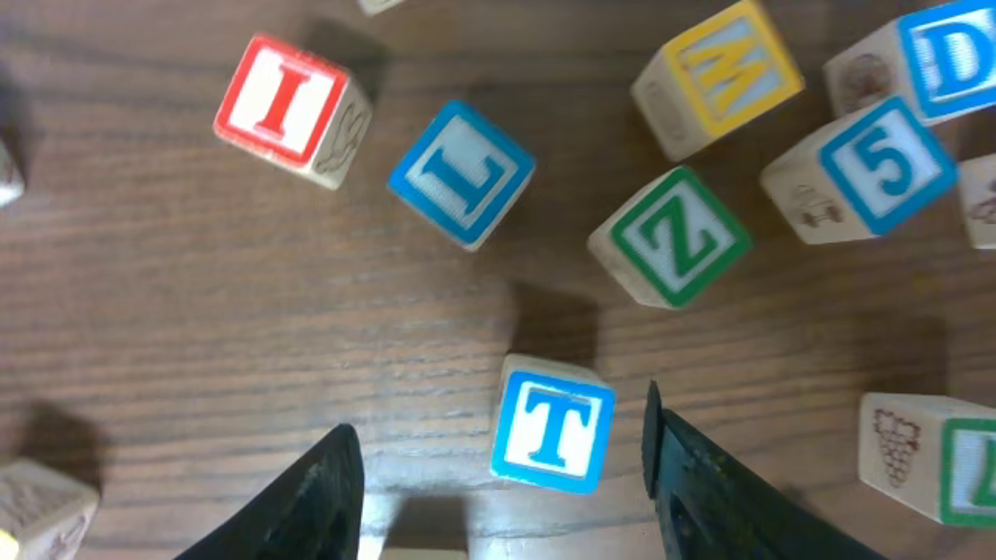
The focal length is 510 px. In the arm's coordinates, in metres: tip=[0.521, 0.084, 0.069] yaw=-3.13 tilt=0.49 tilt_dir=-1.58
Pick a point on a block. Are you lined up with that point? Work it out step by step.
Block: pixel (296, 111)
Where the gripper would land: (491, 414)
Offset right in the picture ≈ -0.053 m
Offset up in the picture ≈ 0.084 m
Picture right, in the arm's axes = (cos(yaw), sin(yaw)) = (cos(-3.13), sin(-3.13)) = (-1.000, -0.012)
Picture up, in the arm's axes = (-sin(yaw), cos(yaw)) = (0.012, -1.000)
Move = offset right · picture right + offset up · picture up = -0.053 · (-1.000, -0.012) + 0.084 · (0.012, -1.000) = (0.054, -0.083) m
Goal = tip + move = (0.521, 0.084) + (0.054, -0.083) = (0.575, 0.001) m
Length of the move = √(0.054² + (-0.083)²) = 0.099 m
Lined up (within 0.02 m)? 0.099 ≥ 0.02, so no
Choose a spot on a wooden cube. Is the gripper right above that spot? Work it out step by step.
Wooden cube: pixel (928, 434)
Where the gripper would land: (491, 414)
Offset right in the picture ≈ 0.125 m
Offset up in the picture ≈ -0.006 m
Picture right, in the arm's axes = (cos(yaw), sin(yaw)) = (cos(-3.13), sin(-3.13)) = (-1.000, -0.012)
Picture up, in the arm's axes = (-sin(yaw), cos(yaw)) = (0.012, -1.000)
Move = offset right · picture right + offset up · picture up = 0.125 · (-1.000, -0.012) + (-0.006) · (0.012, -1.000) = (-0.125, 0.005) m
Goal = tip + move = (0.521, 0.084) + (-0.125, 0.005) = (0.396, 0.089) m
Length of the move = √((-0.125)² + 0.005²) = 0.125 m
Lined up (within 0.02 m)? 0.125 ≥ 0.02, so no
